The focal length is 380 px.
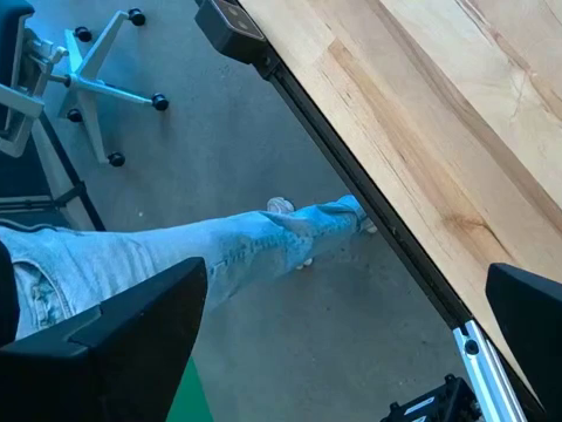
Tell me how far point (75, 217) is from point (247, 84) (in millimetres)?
1336

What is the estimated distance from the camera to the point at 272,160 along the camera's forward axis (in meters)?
1.39

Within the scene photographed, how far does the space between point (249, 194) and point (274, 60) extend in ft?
3.66

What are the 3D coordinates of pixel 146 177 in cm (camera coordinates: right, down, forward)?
(-60.5, -15.2, 180.7)

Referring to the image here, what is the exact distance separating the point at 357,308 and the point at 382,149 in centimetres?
100.0

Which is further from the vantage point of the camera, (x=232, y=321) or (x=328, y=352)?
(x=232, y=321)

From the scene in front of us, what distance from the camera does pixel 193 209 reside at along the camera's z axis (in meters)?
1.65

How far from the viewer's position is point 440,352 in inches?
42.60

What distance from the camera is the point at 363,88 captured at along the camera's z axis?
317 millimetres

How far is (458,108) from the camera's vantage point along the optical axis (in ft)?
0.90

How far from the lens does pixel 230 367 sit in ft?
5.19

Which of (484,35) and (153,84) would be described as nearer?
(484,35)

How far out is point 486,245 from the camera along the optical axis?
0.893 feet

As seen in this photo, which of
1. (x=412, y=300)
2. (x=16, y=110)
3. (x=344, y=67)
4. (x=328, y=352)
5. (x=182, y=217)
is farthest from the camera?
(x=182, y=217)

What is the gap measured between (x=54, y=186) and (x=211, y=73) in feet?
4.32

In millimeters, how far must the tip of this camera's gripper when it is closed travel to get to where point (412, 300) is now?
1111

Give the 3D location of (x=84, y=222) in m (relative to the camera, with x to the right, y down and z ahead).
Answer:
(-1.035, 0.059, 2.131)

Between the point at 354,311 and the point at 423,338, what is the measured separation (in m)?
0.23

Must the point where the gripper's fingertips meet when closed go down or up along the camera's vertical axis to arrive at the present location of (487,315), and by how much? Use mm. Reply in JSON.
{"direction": "down", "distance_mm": 62}

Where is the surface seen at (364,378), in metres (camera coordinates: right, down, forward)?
(0.278, 0.551, 1.231)

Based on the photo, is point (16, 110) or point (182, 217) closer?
point (16, 110)

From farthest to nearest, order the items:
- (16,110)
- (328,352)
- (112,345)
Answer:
(16,110)
(328,352)
(112,345)

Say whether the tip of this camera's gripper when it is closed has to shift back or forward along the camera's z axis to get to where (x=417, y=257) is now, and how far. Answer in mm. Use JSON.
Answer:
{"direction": "forward", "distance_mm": 196}

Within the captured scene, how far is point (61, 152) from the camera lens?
221.0 cm

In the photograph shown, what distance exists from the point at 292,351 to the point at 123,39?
156.4 cm

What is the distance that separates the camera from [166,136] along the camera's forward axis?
5.605 feet

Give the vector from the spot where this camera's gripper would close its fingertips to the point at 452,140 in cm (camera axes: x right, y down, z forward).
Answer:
(11.0, -7.3, 17.2)
